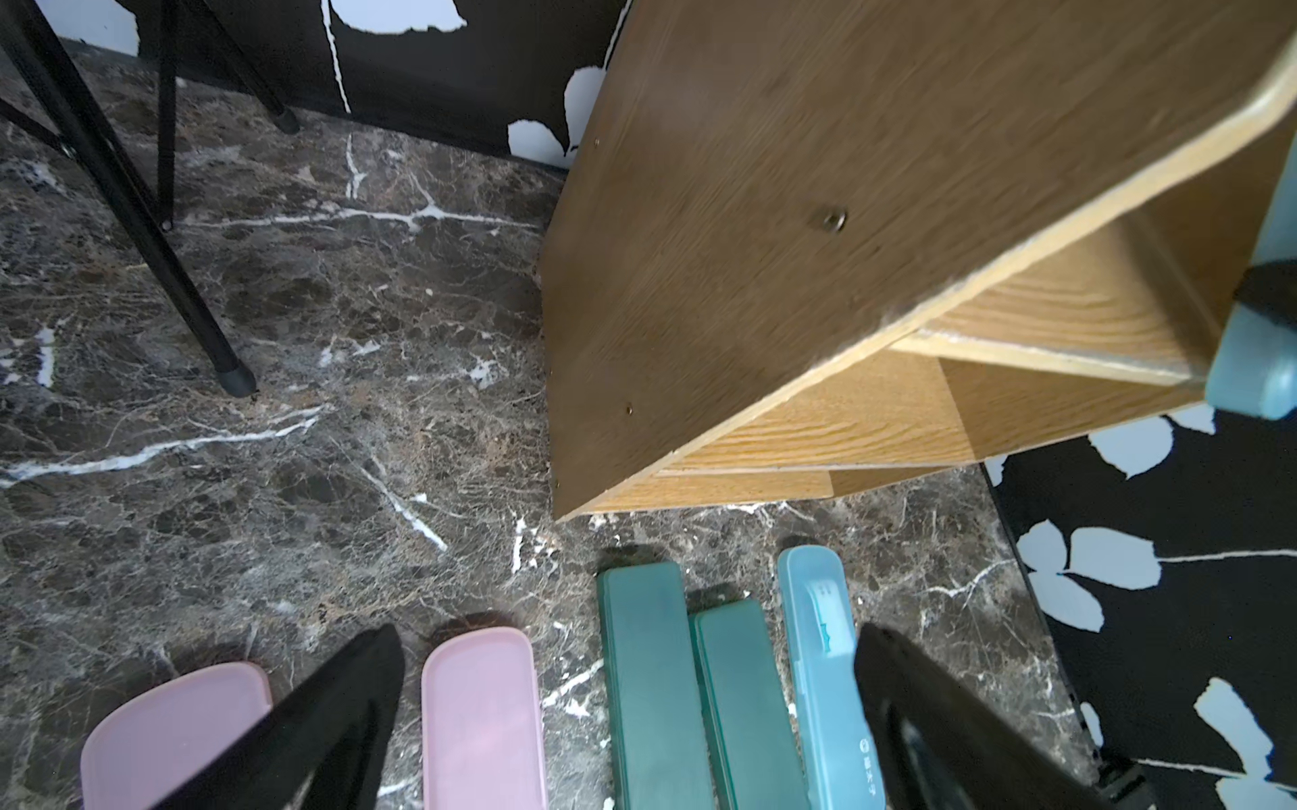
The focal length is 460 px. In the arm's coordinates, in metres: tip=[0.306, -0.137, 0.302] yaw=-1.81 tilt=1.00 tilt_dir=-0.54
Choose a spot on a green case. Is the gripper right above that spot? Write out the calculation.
Green case: pixel (745, 710)
Where the gripper would land: (469, 641)
Error right in the image ≈ 0.218 m
Error up in the image ≈ -0.047 m
Image right, in the arm's axes = (cos(yaw), sin(yaw)) = (cos(-1.81), sin(-1.81)) = (-0.237, -0.972)
Image up, in the arm's axes = (-sin(yaw), cos(yaw)) = (0.972, -0.237)
Move = error right × image right + error up × image up = 0.218 × (-0.237, -0.972) + (-0.047) × (0.972, -0.237) = (-0.097, -0.201) m
New position = tip + move = (0.306, -0.137) + (-0.097, -0.201) = (0.209, -0.338) m
Distance to move = √((-0.097)² + (-0.201)²) = 0.223 m
Lined up (within 0.02 m)? 0.223 ≥ 0.02, so no
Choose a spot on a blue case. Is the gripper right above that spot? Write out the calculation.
Blue case: pixel (840, 754)
Where the gripper would land: (469, 641)
Error right in the image ≈ 0.317 m
Error up in the image ≈ -0.082 m
Image right, in the arm's axes = (cos(yaw), sin(yaw)) = (cos(-1.81), sin(-1.81)) = (-0.237, -0.972)
Image up, in the arm's axes = (-sin(yaw), cos(yaw)) = (0.972, -0.237)
Move = error right × image right + error up × image up = 0.317 × (-0.237, -0.972) + (-0.082) × (0.972, -0.237) = (-0.155, -0.289) m
New position = tip + move = (0.306, -0.137) + (-0.155, -0.289) = (0.151, -0.426) m
Distance to move = √((-0.155)² + (-0.289)²) = 0.328 m
Lined up (within 0.02 m)? 0.328 ≥ 0.02, so no
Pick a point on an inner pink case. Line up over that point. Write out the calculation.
Inner pink case: pixel (484, 738)
Where the gripper would land: (469, 641)
Error right in the image ≈ 0.017 m
Error up in the image ≈ -0.052 m
Image right, in the arm's axes = (cos(yaw), sin(yaw)) = (cos(-1.81), sin(-1.81)) = (-0.237, -0.972)
Image up, in the arm's axes = (-sin(yaw), cos(yaw)) = (0.972, -0.237)
Move = error right × image right + error up × image up = 0.017 × (-0.237, -0.972) + (-0.052) × (0.972, -0.237) = (-0.055, -0.004) m
New position = tip + move = (0.306, -0.137) + (-0.055, -0.004) = (0.251, -0.141) m
Distance to move = √((-0.055)² + (-0.004)²) = 0.055 m
Lined up to begin with (within 0.02 m)? 0.055 ≥ 0.02, so no
